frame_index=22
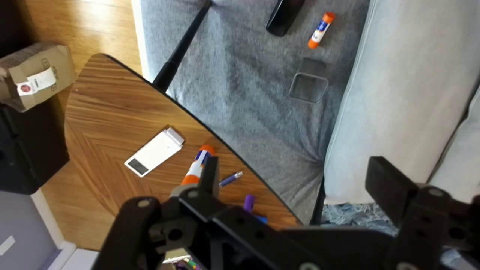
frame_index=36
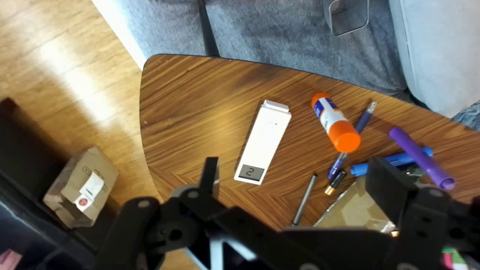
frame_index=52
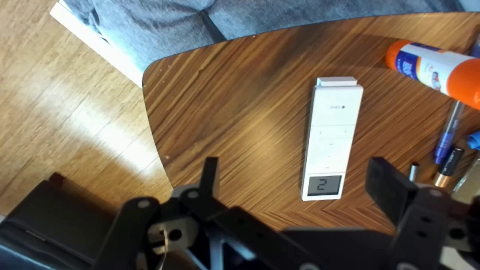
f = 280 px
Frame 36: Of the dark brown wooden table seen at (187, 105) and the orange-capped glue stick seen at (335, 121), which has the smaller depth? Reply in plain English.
I'd say the orange-capped glue stick.

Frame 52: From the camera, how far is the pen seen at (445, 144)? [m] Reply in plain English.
It's about 0.29 m away.

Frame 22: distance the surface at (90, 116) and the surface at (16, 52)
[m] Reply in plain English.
I'd say 1.30 m.

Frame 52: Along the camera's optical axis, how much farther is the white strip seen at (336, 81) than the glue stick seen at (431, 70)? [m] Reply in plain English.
Approximately 0.06 m.

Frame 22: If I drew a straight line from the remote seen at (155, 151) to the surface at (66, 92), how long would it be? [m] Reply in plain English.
It's about 1.47 m.

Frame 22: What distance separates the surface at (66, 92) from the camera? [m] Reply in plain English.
Depth: 1.64 m.

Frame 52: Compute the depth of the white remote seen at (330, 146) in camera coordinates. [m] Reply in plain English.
0.27 m from the camera.

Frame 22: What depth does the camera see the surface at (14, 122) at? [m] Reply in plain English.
Roughly 1.43 m.

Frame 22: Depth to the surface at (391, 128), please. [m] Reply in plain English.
0.71 m from the camera.

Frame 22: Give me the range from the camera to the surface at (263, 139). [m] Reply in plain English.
Looks like 1.03 m.

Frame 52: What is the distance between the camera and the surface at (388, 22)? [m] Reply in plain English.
Estimated at 0.24 m.

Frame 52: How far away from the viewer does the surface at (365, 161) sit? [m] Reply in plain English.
I'd estimate 0.30 m.

